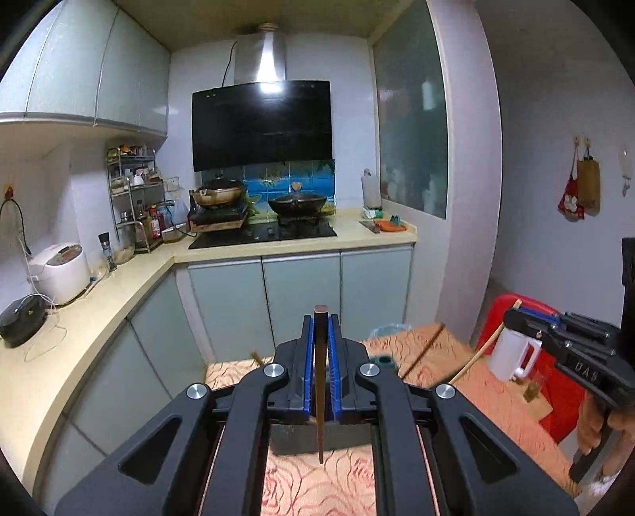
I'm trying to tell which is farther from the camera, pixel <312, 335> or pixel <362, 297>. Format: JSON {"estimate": "pixel <362, 297>"}
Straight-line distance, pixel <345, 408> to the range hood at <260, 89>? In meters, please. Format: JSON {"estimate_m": 1.55}
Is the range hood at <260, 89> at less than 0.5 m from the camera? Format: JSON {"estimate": false}
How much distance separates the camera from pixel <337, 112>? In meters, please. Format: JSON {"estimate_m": 1.37}
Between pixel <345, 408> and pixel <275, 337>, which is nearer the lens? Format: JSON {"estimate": "pixel <345, 408>"}
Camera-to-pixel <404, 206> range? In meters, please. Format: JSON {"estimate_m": 1.25}
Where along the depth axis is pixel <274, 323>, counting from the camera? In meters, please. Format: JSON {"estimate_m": 1.22}
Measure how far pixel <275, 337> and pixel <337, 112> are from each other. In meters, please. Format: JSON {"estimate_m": 1.42}
